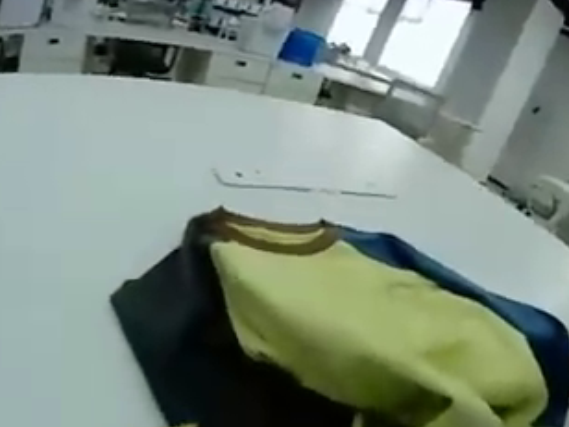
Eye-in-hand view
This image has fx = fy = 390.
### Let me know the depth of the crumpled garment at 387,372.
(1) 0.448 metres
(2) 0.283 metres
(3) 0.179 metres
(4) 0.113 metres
3

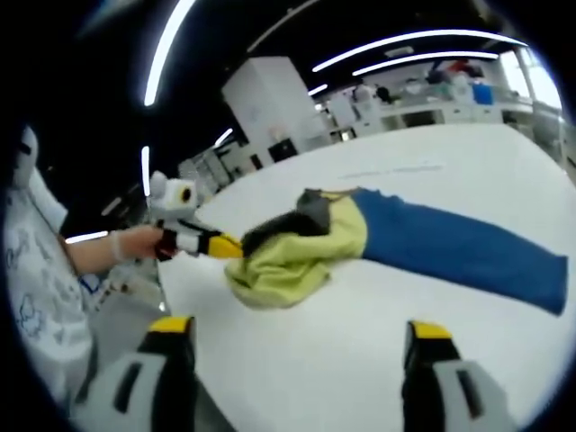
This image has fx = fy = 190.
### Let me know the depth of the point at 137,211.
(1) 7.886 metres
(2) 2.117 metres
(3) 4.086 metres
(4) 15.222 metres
3

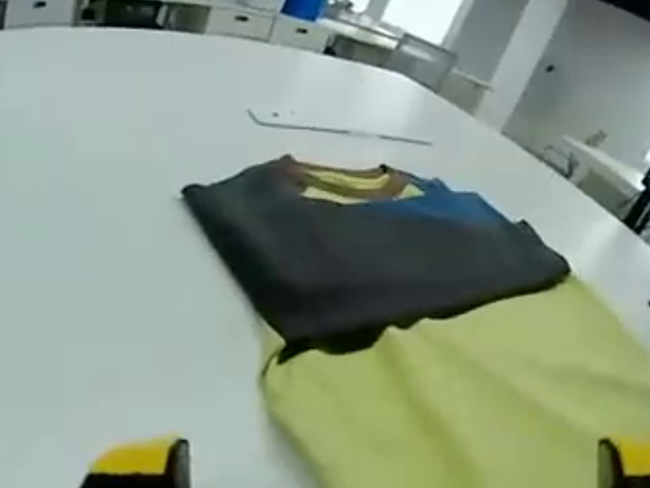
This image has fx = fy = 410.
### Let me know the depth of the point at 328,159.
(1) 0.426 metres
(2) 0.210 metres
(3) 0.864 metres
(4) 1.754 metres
1

